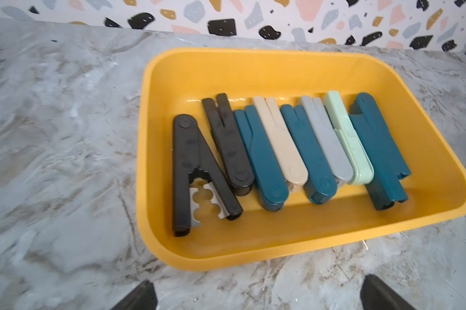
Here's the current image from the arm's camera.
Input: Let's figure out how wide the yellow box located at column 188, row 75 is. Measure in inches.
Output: I'd put it at 13.6 in.
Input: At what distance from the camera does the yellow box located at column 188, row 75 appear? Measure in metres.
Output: Close to 0.266 m.
